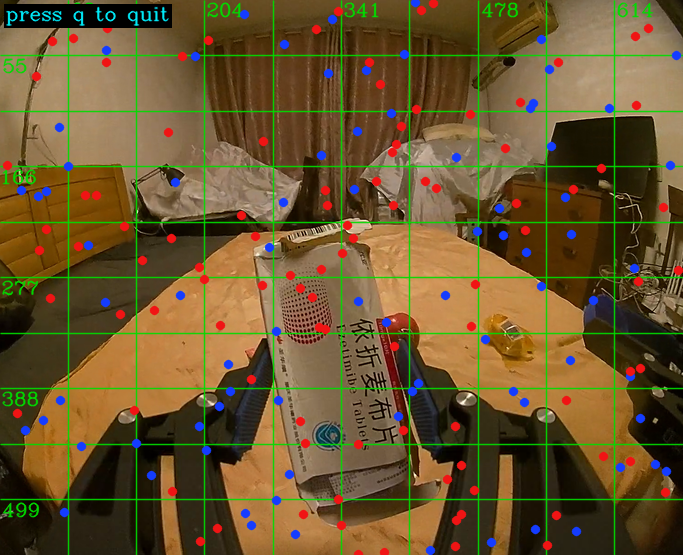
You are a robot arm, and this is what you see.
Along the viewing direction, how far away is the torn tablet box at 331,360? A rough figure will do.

Depth: 10 cm.

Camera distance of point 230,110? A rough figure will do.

I'd say 222 cm.

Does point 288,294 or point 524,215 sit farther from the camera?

Point 524,215, by depth.

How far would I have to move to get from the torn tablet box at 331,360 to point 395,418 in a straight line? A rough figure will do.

~3 cm

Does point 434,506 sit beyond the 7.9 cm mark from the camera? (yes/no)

Yes

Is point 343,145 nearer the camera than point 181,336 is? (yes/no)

No

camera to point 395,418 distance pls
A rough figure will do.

Somewhere near 9 cm.

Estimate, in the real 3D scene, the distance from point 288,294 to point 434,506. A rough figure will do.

It comes to 24 cm.

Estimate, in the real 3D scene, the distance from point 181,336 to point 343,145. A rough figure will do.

About 229 cm, straight-line.

